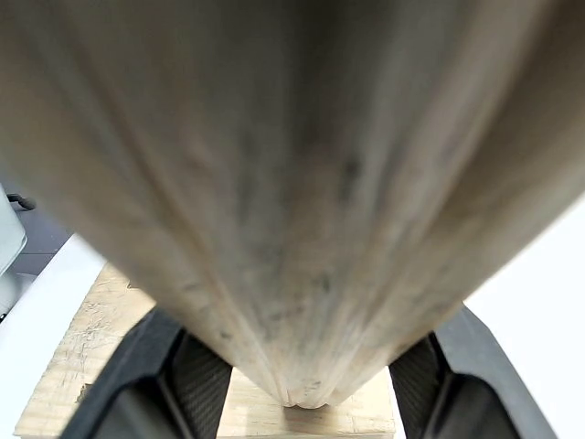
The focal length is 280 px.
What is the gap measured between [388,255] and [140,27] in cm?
3.8

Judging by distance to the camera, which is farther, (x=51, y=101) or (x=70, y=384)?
(x=70, y=384)

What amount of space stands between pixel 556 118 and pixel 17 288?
38.9cm

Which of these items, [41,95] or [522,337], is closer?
[41,95]

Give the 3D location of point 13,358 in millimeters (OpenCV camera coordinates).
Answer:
(-243, 105, 227)

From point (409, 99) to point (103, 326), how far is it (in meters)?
0.206

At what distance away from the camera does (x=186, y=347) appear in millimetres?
60

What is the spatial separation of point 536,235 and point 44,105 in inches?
2.47

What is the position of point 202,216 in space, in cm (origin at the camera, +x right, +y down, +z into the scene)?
(-1.3, -0.2, 3.7)

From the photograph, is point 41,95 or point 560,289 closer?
point 41,95

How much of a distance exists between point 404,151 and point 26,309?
36.4cm

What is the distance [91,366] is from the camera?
0.154m

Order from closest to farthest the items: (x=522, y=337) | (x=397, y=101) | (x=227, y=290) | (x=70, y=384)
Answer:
(x=397, y=101)
(x=227, y=290)
(x=70, y=384)
(x=522, y=337)

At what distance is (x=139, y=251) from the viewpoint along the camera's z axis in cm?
4.2

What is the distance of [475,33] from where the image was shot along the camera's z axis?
23 mm

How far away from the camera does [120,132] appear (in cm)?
2.9

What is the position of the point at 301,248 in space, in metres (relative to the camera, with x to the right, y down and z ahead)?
(0.000, 0.002, 0.040)

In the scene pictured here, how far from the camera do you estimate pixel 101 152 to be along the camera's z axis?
31mm

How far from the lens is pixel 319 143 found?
1.15 inches

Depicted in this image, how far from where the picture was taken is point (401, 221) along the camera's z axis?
3.6cm

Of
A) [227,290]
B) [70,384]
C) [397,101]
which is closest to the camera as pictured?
[397,101]

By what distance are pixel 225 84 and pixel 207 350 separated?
60 mm

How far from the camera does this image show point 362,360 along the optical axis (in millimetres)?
69
